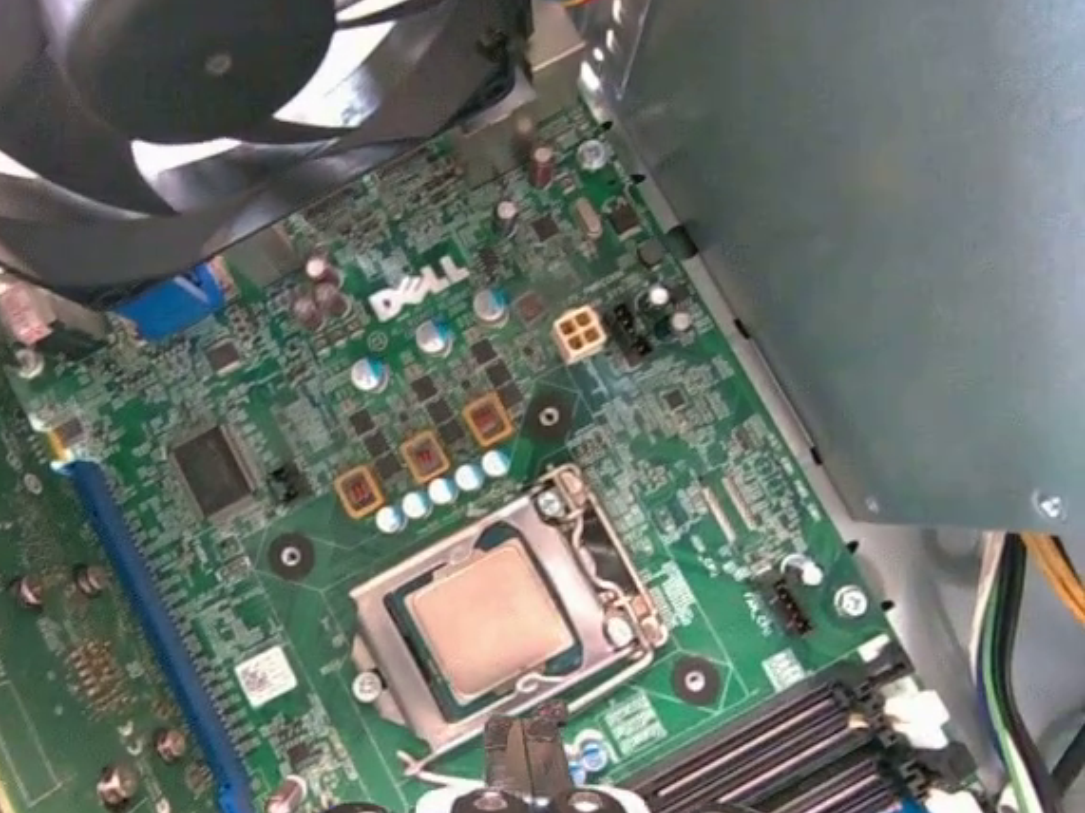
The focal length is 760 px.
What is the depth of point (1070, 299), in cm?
9.9
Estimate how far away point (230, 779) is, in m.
0.178
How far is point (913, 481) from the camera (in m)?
0.162
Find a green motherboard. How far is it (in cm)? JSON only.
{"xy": [667, 521], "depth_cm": 19.1}
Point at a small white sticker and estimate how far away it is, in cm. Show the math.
Pixel: (263, 679)
Opposite edges: (241, 688), (289, 665)
Size in pixels = √((289 - 241)² + (688 - 665)²) = 53 px
True size ≈ 1.4 cm
Distance from the camera = focal length · true size / size in pixels = 760 · 1.4 / 53 = 20.1 cm
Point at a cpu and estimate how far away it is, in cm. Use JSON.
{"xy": [481, 622], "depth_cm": 18.5}
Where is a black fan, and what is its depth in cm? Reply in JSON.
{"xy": [194, 84], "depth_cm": 10.4}
